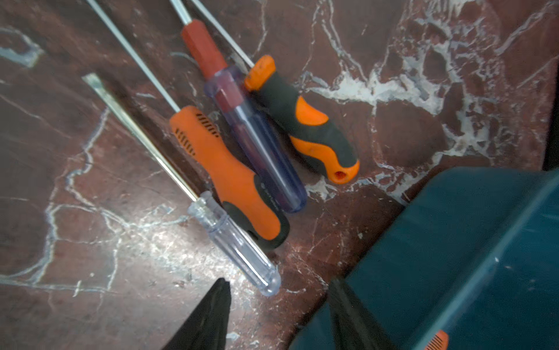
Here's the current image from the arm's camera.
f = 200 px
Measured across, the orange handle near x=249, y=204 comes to 1.9 cm.
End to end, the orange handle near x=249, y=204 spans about 8.0 cm.
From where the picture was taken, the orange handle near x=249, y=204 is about 9.9 cm away.
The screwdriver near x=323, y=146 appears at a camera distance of 10.5 cm.
